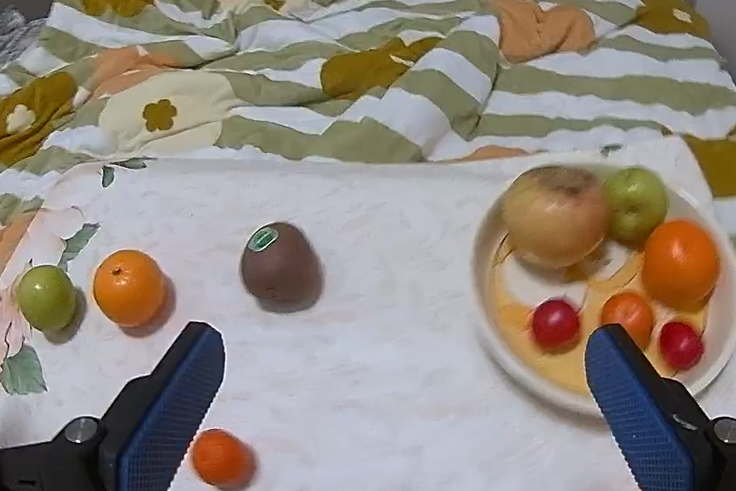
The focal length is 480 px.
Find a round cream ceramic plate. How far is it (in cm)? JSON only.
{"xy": [498, 339], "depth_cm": 26.8}
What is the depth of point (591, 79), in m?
0.776
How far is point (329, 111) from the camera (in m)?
0.761
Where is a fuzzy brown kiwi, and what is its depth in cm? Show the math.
Position in the image: (280, 262)
Edges: (242, 282), (318, 255)
Size in pixels = sqrt((318 - 242)^2 + (282 - 255)^2) = 81 px
Actual size: about 5.6 cm
Depth = focal length * actual size / size in pixels = 480 * 5.6 / 81 = 33.2 cm
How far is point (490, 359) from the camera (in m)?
0.291
